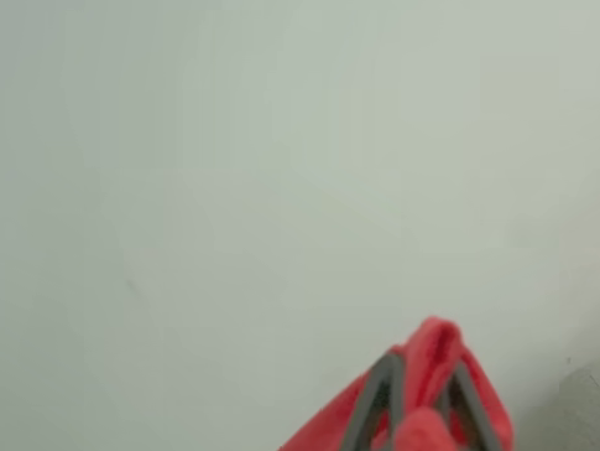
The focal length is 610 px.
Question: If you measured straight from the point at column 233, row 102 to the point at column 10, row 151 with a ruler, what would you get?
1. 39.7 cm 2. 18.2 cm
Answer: 2

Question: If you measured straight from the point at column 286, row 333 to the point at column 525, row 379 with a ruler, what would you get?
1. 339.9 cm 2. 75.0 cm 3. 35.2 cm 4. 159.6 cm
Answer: 3

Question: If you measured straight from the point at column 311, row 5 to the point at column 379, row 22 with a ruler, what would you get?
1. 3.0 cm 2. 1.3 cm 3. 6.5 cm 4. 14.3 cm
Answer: 3

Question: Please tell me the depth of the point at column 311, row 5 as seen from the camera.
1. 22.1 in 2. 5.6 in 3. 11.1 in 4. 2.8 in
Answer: 1

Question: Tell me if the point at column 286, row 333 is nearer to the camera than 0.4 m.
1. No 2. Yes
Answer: 1

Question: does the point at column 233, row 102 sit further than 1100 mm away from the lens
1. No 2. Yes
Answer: 1

